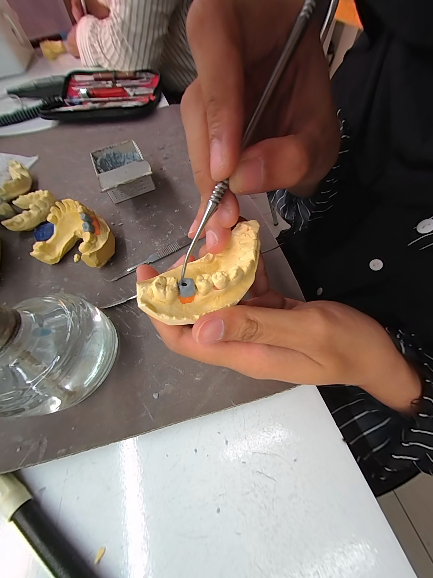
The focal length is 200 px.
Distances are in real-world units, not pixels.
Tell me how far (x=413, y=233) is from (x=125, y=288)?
0.256 meters

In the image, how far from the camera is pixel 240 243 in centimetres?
9.8

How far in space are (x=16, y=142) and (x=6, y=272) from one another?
11.58 inches

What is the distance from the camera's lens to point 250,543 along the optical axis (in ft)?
0.336

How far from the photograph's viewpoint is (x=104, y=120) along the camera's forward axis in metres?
0.335

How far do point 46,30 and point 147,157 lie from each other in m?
1.205

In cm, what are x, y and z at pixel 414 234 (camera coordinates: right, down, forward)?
(16.7, -4.6, 16.5)

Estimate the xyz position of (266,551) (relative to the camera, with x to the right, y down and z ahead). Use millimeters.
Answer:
(26, 135, 101)

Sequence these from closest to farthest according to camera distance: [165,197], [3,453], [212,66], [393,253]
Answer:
[212,66] < [3,453] < [393,253] < [165,197]

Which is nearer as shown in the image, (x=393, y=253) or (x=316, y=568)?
(x=316, y=568)

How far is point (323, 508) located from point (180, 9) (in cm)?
85.4

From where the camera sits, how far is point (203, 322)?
86mm

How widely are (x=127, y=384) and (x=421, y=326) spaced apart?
0.825 ft

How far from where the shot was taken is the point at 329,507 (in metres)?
0.108

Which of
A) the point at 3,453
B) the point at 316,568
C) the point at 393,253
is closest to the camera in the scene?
the point at 316,568

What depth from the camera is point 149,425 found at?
0.125 m

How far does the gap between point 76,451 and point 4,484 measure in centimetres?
4.0

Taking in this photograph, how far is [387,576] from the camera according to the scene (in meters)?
0.095

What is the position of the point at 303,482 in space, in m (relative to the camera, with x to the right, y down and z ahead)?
(0.050, 0.111, 0.112)

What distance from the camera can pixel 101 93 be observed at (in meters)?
0.365

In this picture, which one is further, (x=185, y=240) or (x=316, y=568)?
(x=185, y=240)

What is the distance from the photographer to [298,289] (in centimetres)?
18.1

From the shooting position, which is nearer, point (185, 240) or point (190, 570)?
point (190, 570)
